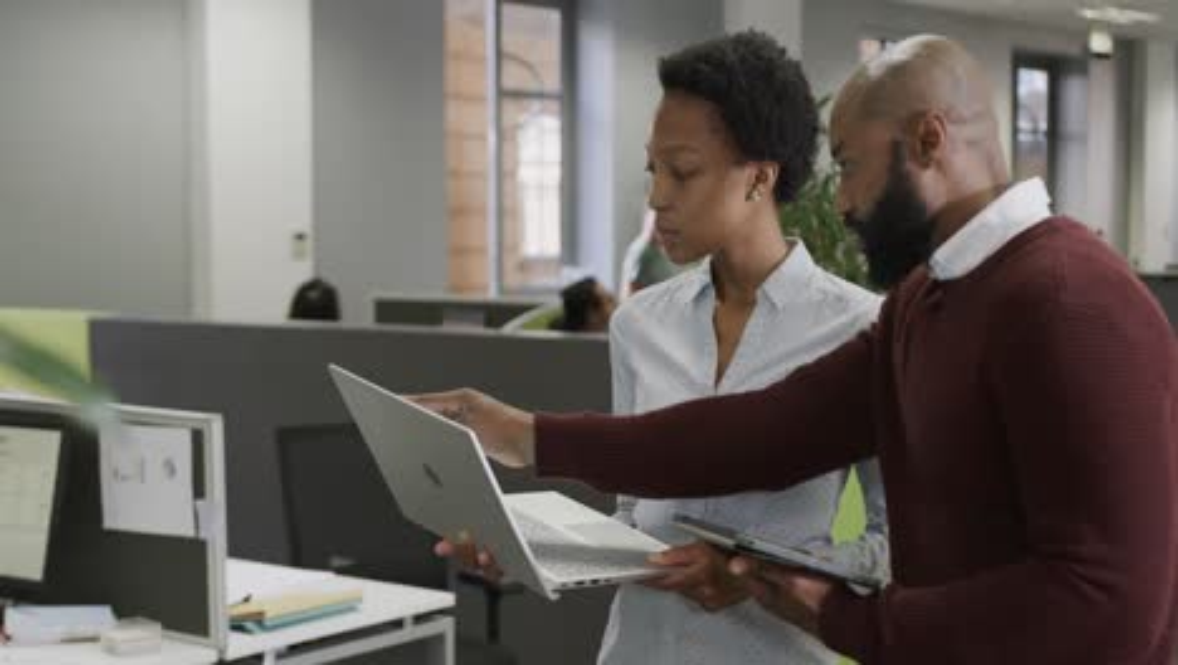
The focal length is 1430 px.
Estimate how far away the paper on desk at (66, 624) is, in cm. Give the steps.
Edge pixels: (4, 624), (116, 624)
True size ≈ 19.2 cm
Apparent size = 116 - 4 = 112 px
Depth = focal length × true size / apparent size = 1430 × 19.2 / 112 = 245.1 cm
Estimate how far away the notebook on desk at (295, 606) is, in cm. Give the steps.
Edge pixels: (227, 617), (362, 592)
True size ≈ 26.0 cm
Apparent size = √((362 - 227)² + (617 - 592)²) = 137 px
Depth = focal length × true size / apparent size = 1430 × 26.0 / 137 = 271.4 cm
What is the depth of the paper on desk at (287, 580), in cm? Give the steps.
Edge pixels: (226, 596), (338, 578)
True size ≈ 22.8 cm
Apparent size = √((338 - 226)² + (596 - 578)²) = 113 px
Depth = focal length × true size / apparent size = 1430 × 22.8 / 113 = 288.5 cm
